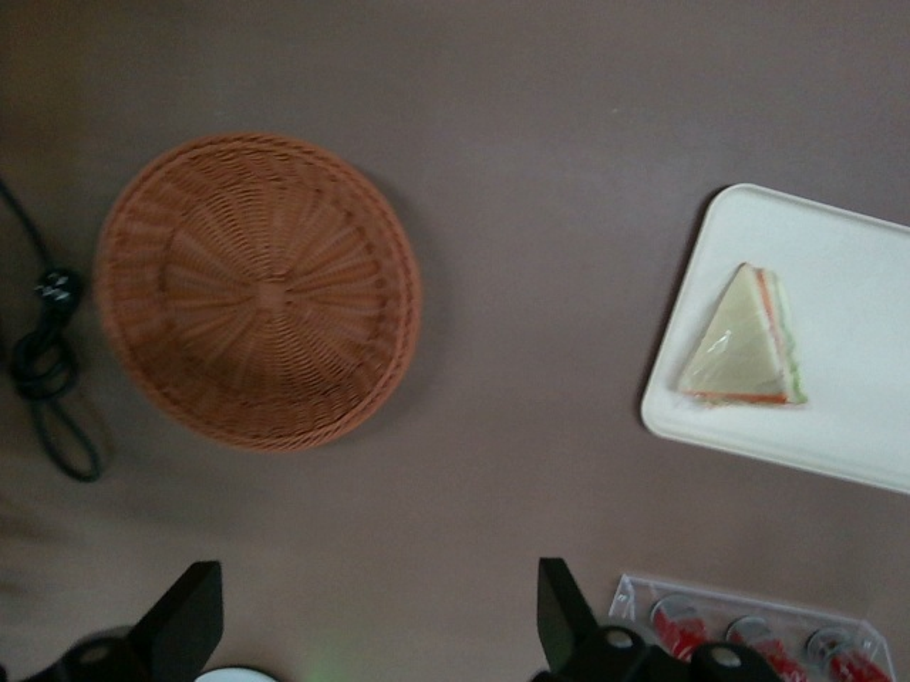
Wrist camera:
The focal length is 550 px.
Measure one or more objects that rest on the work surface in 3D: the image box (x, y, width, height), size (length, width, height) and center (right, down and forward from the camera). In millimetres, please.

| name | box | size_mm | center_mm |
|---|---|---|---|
| brown wicker basket | [95, 134, 326, 316] | [281, 278, 59] | [-177, -44, 526] |

